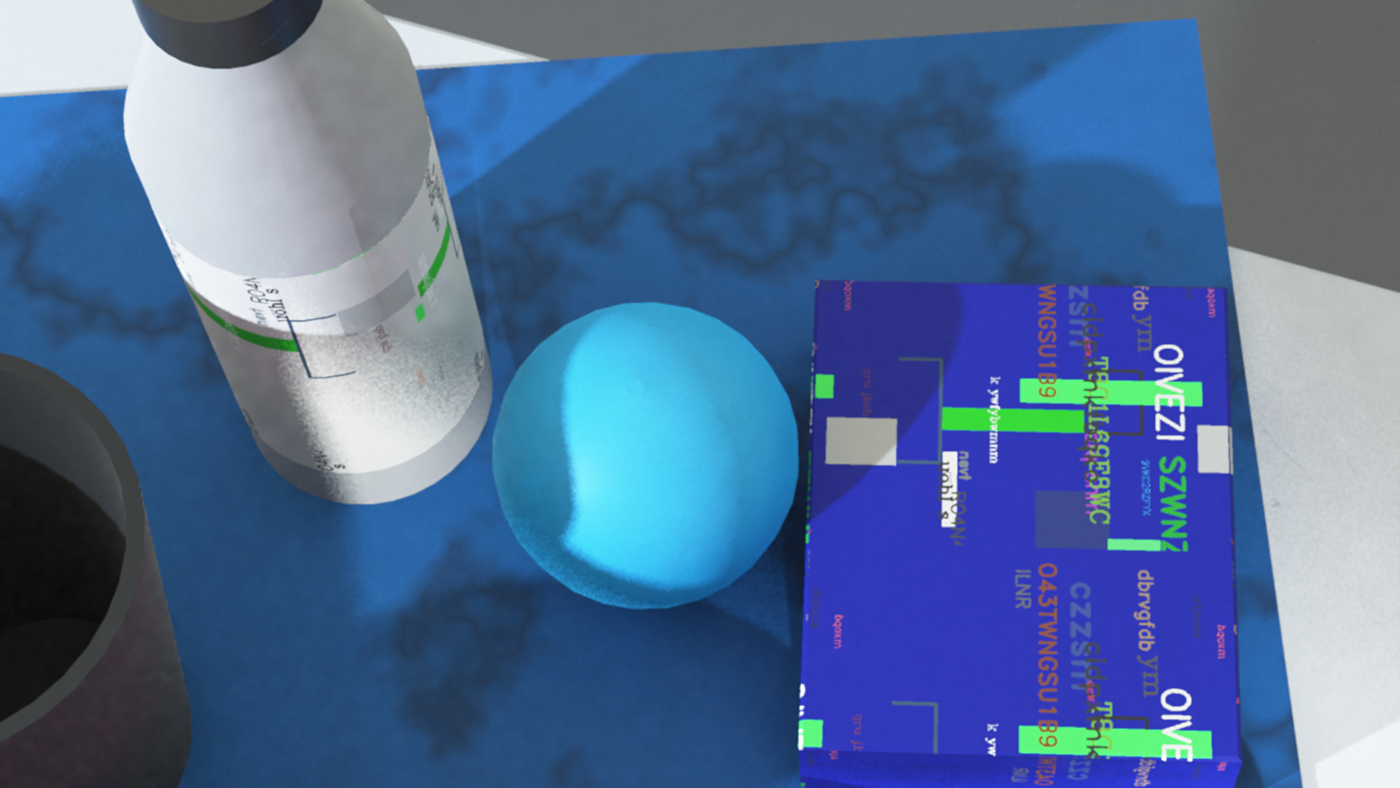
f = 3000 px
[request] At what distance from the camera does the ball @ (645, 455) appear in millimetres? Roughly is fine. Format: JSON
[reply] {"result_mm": 527}
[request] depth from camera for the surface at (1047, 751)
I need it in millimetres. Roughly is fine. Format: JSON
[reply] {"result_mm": 528}
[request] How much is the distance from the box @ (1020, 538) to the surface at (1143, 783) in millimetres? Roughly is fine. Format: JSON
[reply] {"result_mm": 49}
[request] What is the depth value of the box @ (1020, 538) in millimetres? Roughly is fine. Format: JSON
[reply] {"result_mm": 546}
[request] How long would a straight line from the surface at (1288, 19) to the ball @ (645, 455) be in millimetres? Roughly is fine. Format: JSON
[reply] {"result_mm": 1140}
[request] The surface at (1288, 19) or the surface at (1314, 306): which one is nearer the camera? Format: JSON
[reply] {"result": "surface at (1314, 306)"}
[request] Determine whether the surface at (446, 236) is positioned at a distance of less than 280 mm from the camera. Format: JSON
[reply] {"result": false}
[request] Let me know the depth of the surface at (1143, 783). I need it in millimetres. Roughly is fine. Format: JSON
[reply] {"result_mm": 539}
